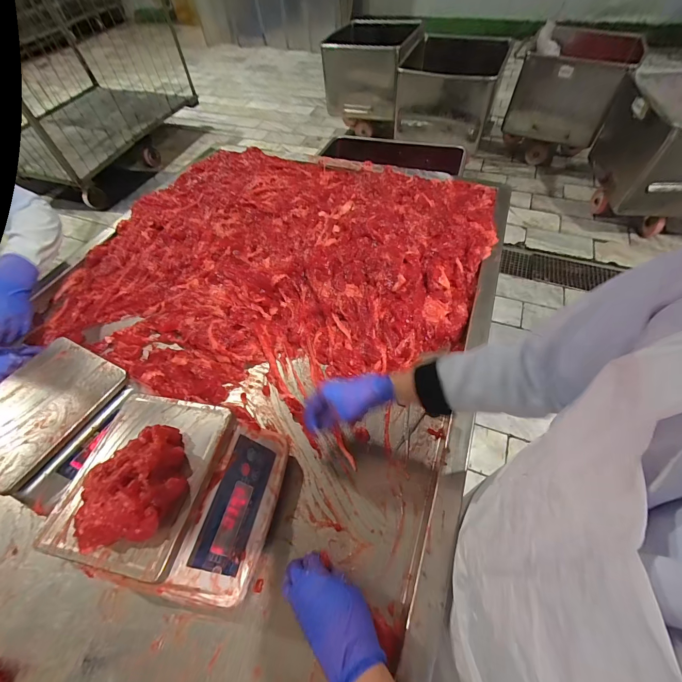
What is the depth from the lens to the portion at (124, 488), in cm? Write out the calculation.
Edges: (76, 537), (185, 453)
Physical size parallel to the image plane ≈ 16.4 cm
Apparent size = √((185 − 76)² + (537 − 453)²) = 138 px
Focal length ≈ 330 px
Depth = focal length × physical size ÷ apparent size = 330 × 16.4 ÷ 138 = 39.2 cm
